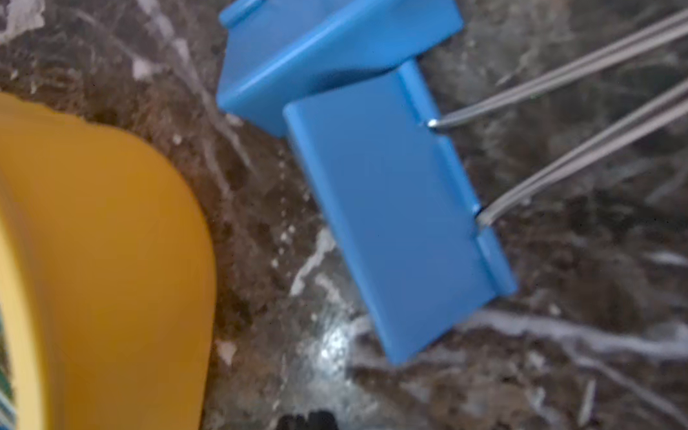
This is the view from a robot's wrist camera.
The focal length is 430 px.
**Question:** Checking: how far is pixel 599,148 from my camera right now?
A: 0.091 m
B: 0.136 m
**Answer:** A

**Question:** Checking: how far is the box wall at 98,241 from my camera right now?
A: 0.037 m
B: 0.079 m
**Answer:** B

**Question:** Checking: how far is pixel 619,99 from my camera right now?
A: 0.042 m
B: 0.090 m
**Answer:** B

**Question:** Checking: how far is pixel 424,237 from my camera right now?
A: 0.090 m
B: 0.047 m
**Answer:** A

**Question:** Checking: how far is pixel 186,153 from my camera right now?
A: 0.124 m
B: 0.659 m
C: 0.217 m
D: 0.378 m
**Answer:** A

